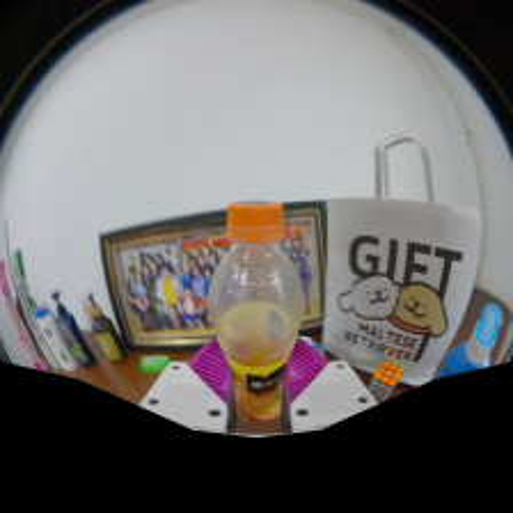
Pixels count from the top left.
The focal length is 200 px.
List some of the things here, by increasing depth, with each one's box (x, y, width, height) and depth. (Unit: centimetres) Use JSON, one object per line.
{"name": "rubik's cube", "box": [369, 362, 34, 41], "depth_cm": 25.1}
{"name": "white gift bag", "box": [323, 135, 158, 250], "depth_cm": 26.9}
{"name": "amber pump bottle", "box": [89, 295, 42, 67], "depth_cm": 37.7}
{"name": "green plastic object", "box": [140, 355, 32, 18], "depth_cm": 39.7}
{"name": "framed group photo", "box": [101, 202, 224, 146], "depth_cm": 46.7}

